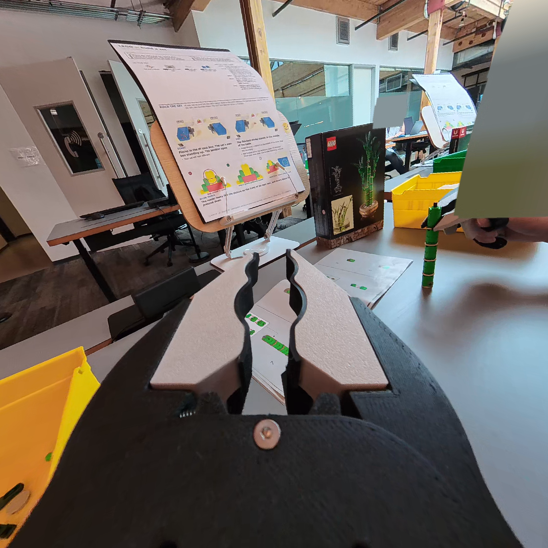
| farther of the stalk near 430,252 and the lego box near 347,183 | the lego box |
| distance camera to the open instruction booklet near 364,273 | 0.47 metres |
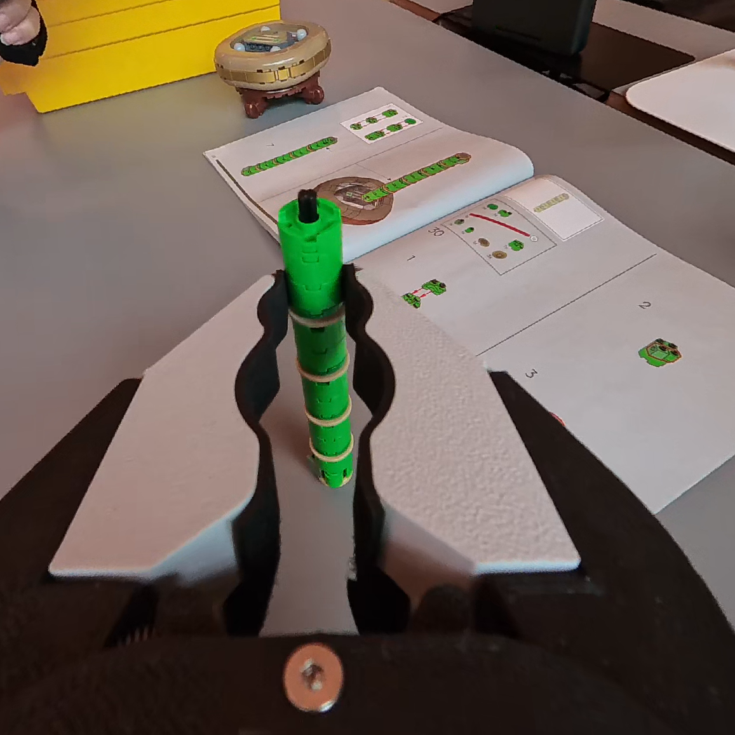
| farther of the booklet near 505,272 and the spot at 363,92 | the spot at 363,92 |
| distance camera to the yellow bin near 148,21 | 0.45 metres |
